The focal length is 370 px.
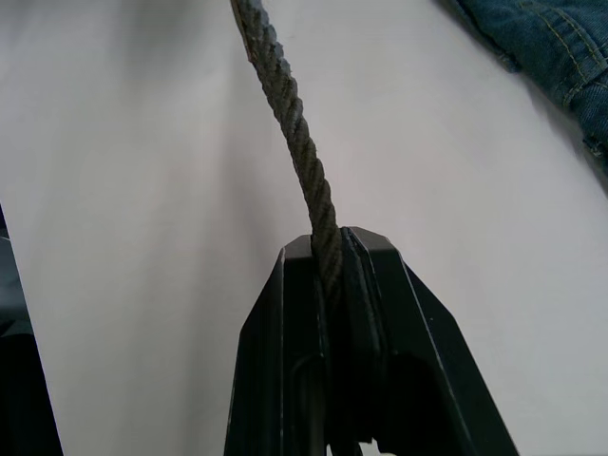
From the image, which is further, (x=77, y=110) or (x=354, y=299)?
(x=77, y=110)

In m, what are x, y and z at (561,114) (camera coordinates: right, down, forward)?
(0.144, -0.061, 0.203)

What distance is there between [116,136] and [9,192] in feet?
0.23

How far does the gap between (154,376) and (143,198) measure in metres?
0.09

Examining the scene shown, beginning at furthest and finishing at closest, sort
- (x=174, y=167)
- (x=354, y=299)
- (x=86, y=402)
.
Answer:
(x=174, y=167) → (x=86, y=402) → (x=354, y=299)

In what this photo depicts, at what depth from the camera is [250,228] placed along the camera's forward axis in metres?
0.19

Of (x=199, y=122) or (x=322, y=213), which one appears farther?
(x=199, y=122)

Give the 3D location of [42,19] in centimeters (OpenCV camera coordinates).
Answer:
(-18.8, -14.8, 26.4)

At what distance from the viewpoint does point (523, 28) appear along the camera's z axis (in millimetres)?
211

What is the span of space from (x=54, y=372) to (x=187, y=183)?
0.365 ft

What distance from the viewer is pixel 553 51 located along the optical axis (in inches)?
7.96

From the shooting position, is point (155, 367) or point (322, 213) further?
point (155, 367)

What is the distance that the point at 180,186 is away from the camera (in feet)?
0.66

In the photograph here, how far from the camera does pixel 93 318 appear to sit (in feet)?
0.59

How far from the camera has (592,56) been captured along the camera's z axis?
7.59 inches

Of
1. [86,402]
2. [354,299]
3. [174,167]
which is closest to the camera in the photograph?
[354,299]

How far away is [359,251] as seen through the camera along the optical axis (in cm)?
7.1

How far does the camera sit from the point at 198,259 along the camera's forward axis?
186 millimetres

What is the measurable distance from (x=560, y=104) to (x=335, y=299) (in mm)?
209

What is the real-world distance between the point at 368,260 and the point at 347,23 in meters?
0.21

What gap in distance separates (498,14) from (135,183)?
0.23 meters

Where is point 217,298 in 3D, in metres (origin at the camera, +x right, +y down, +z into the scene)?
(-0.042, 0.036, 0.179)

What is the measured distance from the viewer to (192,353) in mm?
171
